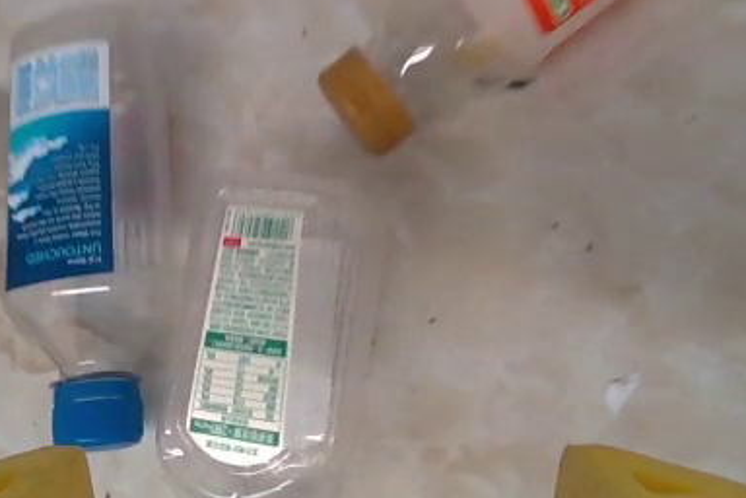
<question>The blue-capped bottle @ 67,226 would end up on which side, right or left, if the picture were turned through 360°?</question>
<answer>Left.</answer>
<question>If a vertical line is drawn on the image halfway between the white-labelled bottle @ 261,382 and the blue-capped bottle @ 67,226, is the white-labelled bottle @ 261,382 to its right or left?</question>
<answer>Right.</answer>
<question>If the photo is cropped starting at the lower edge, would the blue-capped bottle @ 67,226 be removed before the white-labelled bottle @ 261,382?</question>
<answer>No.</answer>
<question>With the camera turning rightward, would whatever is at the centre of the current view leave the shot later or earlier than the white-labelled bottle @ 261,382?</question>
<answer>Later.</answer>
